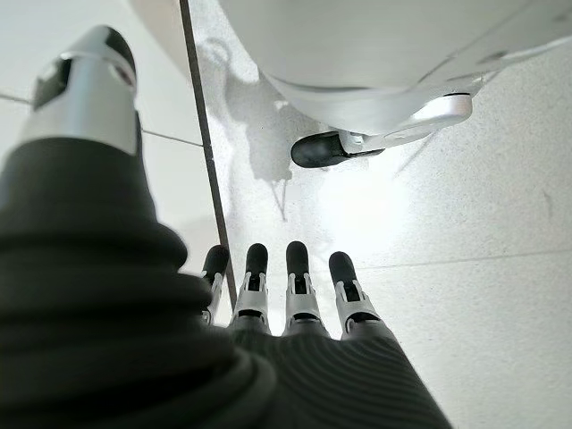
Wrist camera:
Depth of point <231, 226> from the viewer?
=> It's roughly 64.1cm from the lens.
Depth of point <307, 235> from the viewer?
=> It's roughly 61.1cm from the lens.
Depth of point <262, 202> from the viewer?
=> It's roughly 62.2cm from the lens.
Depth of point <181, 143> from the viewer?
=> It's roughly 46.9cm from the lens.
Depth of point <453, 312> from the viewer?
=> It's roughly 57.0cm from the lens.
Depth of point <447, 247> from the viewer?
=> It's roughly 57.0cm from the lens.
